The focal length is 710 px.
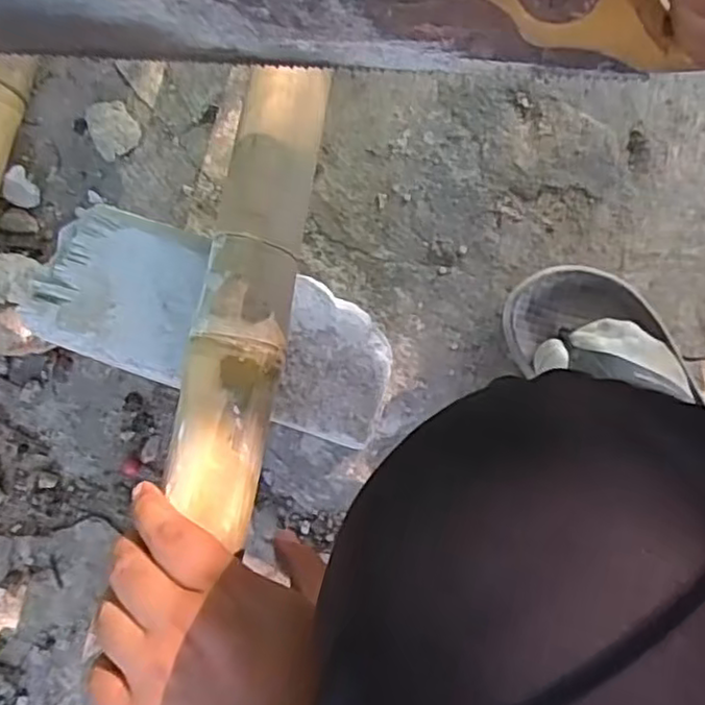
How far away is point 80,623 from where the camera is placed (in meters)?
0.586

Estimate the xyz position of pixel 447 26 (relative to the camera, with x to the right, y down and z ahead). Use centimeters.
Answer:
(4.1, -14.0, 30.6)

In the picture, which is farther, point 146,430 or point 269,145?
point 146,430

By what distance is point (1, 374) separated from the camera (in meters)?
0.624

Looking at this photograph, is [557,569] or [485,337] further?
[485,337]

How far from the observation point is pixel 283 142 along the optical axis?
1.273ft

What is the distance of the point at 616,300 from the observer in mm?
593

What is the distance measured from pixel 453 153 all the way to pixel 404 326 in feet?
0.531

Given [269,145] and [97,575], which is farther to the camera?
[97,575]

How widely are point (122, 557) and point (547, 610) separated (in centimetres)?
23.0

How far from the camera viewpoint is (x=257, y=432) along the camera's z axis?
367 millimetres

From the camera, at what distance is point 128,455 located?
61.3cm

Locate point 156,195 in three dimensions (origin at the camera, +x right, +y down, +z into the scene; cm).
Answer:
(-17.9, -14.3, 65.2)

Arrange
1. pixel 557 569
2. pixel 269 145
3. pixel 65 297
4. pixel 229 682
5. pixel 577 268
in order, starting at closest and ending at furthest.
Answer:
pixel 557 569
pixel 229 682
pixel 269 145
pixel 65 297
pixel 577 268

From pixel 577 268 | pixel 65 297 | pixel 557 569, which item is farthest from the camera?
pixel 577 268

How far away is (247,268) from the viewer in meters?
0.373

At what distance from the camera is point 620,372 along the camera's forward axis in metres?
0.549

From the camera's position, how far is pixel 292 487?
0.605m

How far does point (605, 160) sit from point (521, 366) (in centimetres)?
19.9

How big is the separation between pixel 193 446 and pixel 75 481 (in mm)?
307

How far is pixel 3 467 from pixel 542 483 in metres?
0.553

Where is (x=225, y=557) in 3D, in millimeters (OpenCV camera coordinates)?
(-59, 95, 331)

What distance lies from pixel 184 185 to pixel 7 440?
273 millimetres
